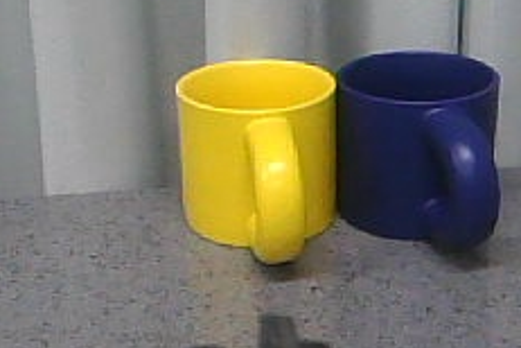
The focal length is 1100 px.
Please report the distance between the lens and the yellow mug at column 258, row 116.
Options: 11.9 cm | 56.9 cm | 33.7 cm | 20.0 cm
56.9 cm
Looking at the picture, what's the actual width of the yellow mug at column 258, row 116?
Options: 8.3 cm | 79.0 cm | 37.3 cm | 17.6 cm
8.3 cm
